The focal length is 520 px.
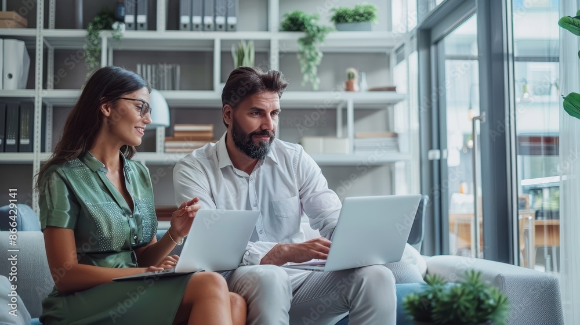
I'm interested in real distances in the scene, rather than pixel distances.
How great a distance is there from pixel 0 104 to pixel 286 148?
2326mm

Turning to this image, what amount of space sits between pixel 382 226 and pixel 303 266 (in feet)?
1.18

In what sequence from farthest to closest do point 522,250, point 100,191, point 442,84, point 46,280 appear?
1. point 442,84
2. point 522,250
3. point 46,280
4. point 100,191

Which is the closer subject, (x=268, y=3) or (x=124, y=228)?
(x=124, y=228)

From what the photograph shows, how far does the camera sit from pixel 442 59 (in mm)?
3365

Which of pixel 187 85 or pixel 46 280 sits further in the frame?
pixel 187 85

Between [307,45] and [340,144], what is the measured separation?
27.8 inches

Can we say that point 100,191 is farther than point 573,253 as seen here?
No

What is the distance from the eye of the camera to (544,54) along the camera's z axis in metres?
2.25

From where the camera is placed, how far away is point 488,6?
2566 mm

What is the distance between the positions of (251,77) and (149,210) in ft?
2.04

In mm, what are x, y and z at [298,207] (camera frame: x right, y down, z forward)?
(31, 166, 1934)

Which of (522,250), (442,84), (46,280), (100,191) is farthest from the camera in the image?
(442,84)

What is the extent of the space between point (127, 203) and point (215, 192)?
37 centimetres

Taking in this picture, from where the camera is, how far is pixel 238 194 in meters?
1.90

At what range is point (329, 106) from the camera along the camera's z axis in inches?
152

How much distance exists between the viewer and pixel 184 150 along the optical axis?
11.4 feet

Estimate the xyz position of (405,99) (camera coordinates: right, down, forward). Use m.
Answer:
(0.80, -0.44, 3.62)

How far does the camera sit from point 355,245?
1463mm

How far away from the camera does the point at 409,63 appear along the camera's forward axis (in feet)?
11.7

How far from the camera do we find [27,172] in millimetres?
3738

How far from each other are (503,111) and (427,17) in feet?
3.72

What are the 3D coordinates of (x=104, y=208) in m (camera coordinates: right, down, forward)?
(-0.51, 0.13, 1.46)
